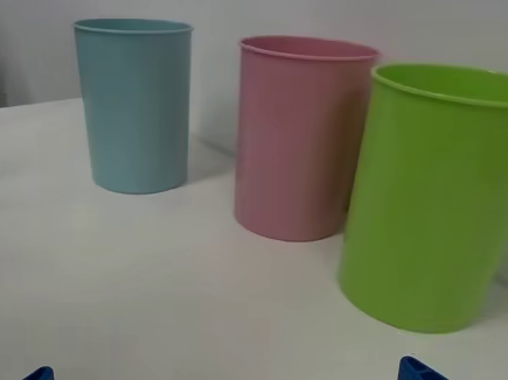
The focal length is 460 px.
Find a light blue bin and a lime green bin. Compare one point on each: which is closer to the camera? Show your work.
Light blue bin: at (136, 91), depth ≈ 59.4 cm
Lime green bin: at (428, 220), depth ≈ 38.5 cm
Compare the depths: 38.5 < 59.4
Closer: lime green bin
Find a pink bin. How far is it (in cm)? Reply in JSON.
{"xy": [301, 121], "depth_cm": 49.9}
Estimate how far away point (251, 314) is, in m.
0.454
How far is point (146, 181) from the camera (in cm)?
66.6
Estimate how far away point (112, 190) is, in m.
0.674
